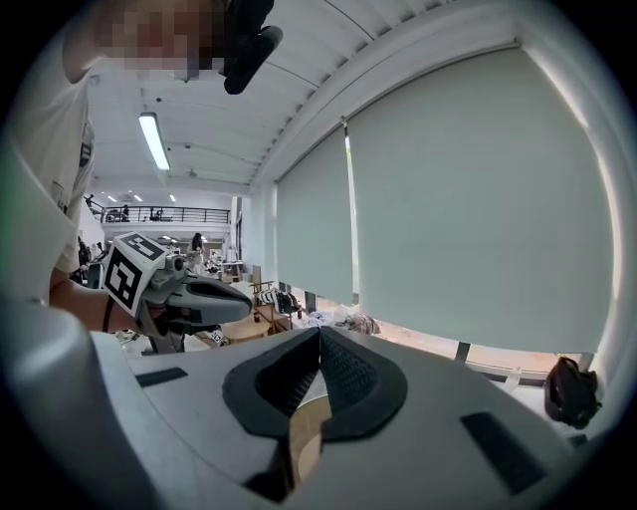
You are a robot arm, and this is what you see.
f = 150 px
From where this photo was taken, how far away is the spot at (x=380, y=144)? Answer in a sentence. From the lens, the spot at (x=380, y=144) is about 99 centimeters away.
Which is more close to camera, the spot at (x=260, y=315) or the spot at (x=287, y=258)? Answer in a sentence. In this photo, of the spot at (x=260, y=315) and the spot at (x=287, y=258), the one closer to the camera is the spot at (x=260, y=315).
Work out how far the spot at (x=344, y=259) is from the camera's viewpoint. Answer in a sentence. The estimated depth of the spot at (x=344, y=259) from the camera is 135 centimeters.
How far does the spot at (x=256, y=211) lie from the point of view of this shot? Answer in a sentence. The spot at (x=256, y=211) has a depth from the camera of 290 centimeters.
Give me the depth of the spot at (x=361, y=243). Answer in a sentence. In this image, the depth of the spot at (x=361, y=243) is roughly 120 centimeters.
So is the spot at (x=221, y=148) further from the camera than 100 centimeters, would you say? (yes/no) yes
